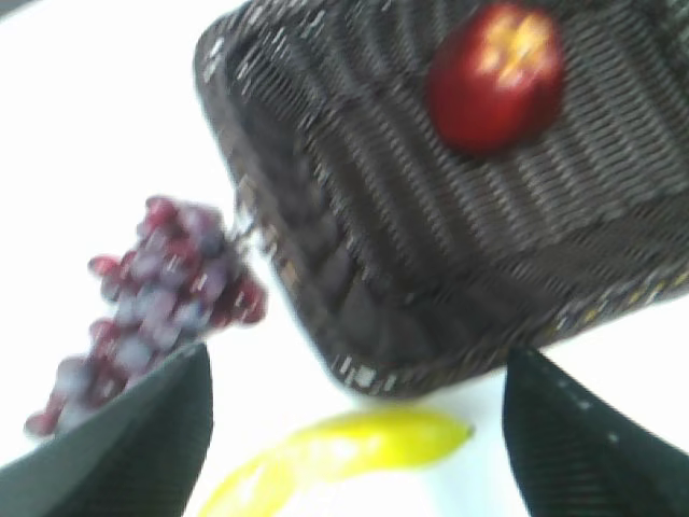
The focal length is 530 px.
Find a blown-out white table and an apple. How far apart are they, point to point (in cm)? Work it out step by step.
Blown-out white table: pixel (97, 130), depth ≈ 30.8 cm
Apple: pixel (495, 78), depth ≈ 28.3 cm
Offset in the image plane ≈ 22.4 cm
Depth offset = 30.8 - 28.3 = 2.5 cm
Distance = √(offset in the image plane² + depth offset²) = √(22.4² + 2.5²) = 22.5 cm
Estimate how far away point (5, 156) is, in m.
0.305
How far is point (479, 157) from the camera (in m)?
0.319
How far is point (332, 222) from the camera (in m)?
0.314
